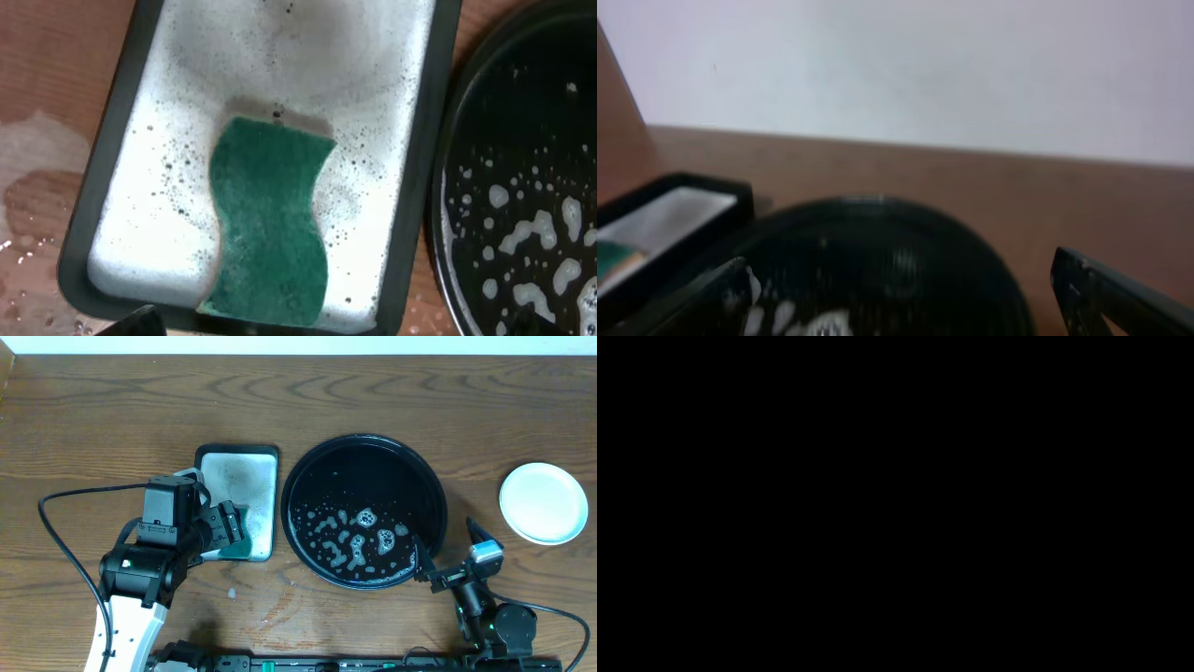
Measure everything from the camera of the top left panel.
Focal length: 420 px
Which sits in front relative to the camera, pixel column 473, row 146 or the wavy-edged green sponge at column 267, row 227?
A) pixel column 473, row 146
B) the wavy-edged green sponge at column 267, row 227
B) the wavy-edged green sponge at column 267, row 227
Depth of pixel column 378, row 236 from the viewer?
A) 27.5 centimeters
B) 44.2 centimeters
A) 27.5 centimeters
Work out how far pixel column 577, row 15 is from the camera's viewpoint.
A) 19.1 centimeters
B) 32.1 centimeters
B) 32.1 centimeters
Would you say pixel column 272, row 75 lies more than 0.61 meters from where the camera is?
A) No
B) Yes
A) No
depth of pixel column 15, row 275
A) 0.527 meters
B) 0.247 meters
B) 0.247 meters
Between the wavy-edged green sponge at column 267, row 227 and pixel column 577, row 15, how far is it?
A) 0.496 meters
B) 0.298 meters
B) 0.298 meters
